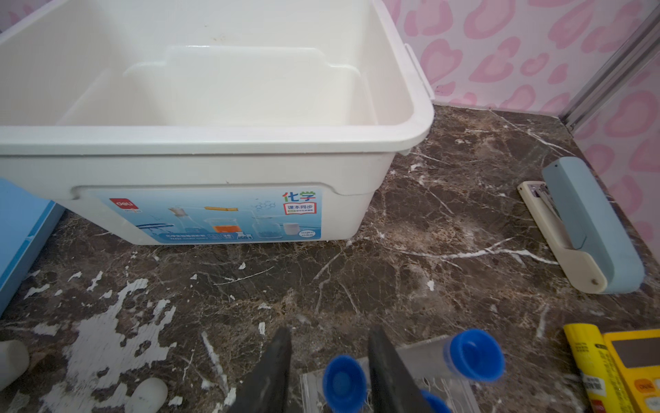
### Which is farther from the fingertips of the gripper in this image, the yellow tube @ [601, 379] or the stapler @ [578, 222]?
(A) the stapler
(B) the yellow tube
(A)

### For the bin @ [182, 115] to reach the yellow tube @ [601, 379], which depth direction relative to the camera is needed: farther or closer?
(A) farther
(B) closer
(B)

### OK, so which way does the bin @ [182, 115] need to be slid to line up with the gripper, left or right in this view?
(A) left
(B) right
(B)

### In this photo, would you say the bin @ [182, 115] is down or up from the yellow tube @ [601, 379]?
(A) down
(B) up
(B)

